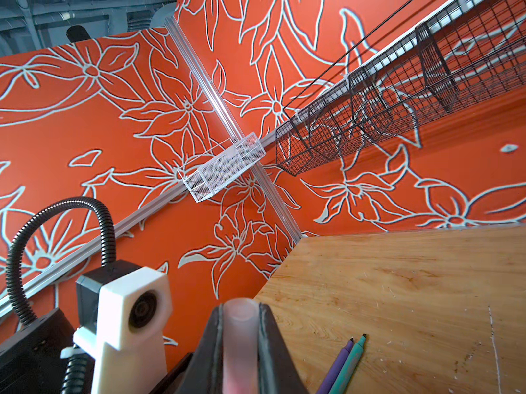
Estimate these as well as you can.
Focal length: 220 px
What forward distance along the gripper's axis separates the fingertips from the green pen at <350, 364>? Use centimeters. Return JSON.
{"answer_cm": 14.6}
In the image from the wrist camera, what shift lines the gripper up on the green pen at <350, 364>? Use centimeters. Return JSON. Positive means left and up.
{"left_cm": -18.8, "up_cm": -32.8}
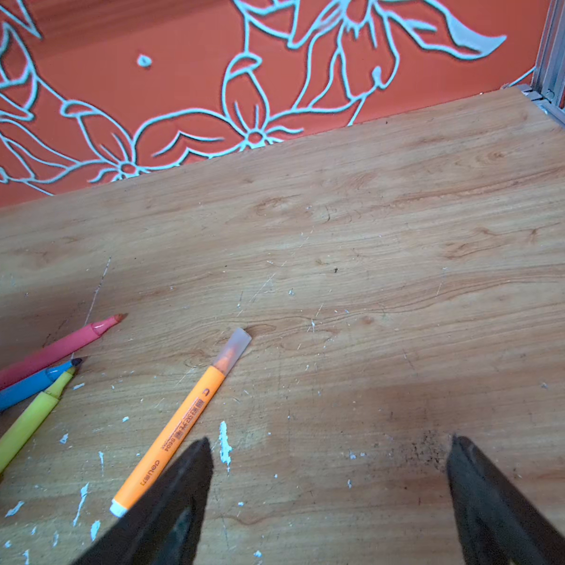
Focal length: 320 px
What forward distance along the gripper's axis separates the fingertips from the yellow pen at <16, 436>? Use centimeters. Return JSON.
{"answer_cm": 11.1}
